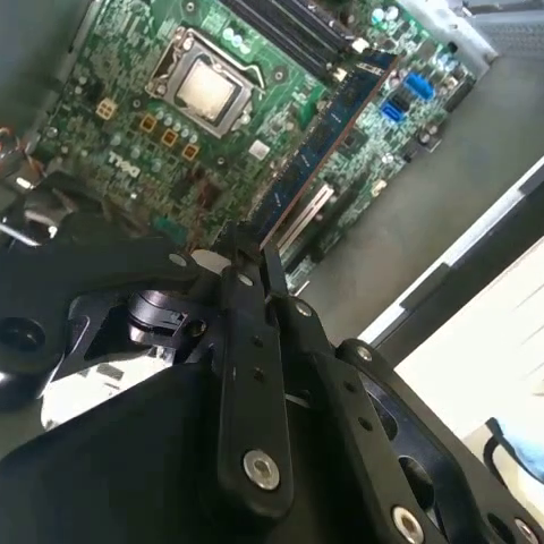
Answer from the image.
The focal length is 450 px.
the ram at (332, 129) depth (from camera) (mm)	143
